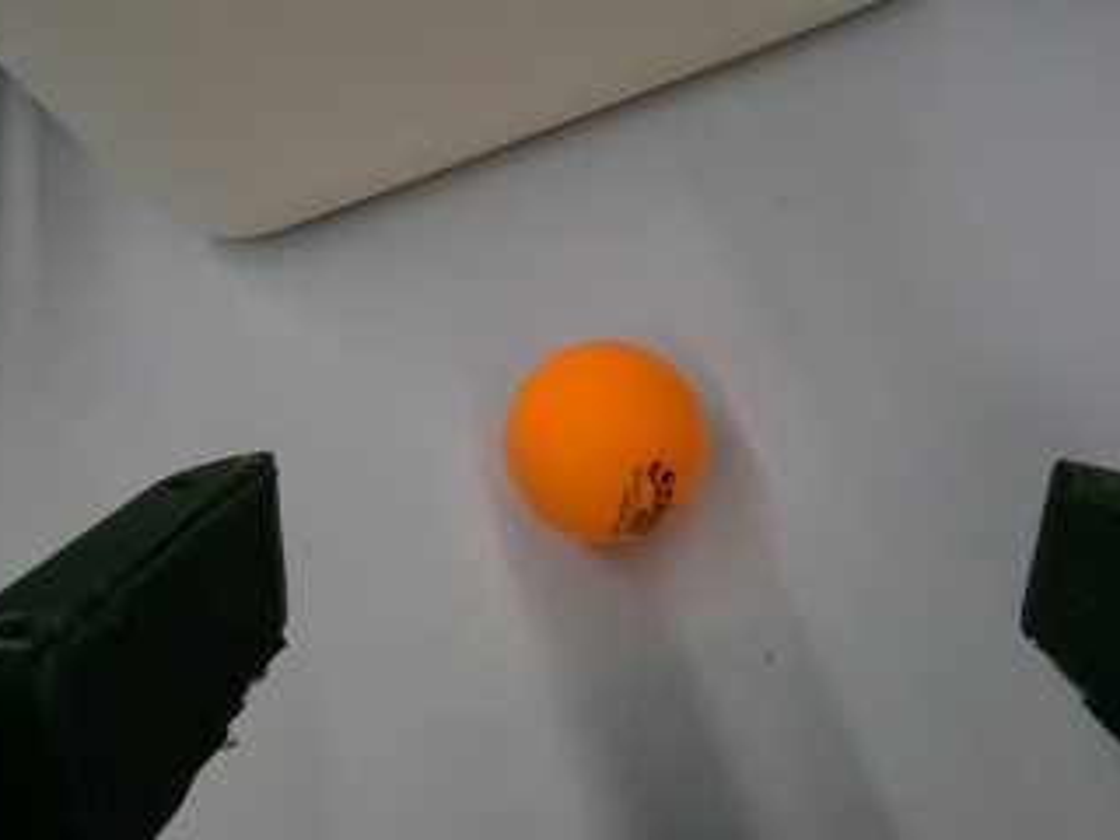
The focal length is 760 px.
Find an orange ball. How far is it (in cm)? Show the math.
Pixel: (607, 439)
Edges: (605, 341), (605, 544)
Size in pixels = 544 − 341 = 203 px
Real size ≈ 3.9 cm
Depth = focal length × real size ÷ size in pixels = 760 × 3.9 ÷ 203 = 14.6 cm
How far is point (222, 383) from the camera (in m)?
0.197
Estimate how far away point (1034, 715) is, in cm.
14.1
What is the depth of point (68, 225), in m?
0.230
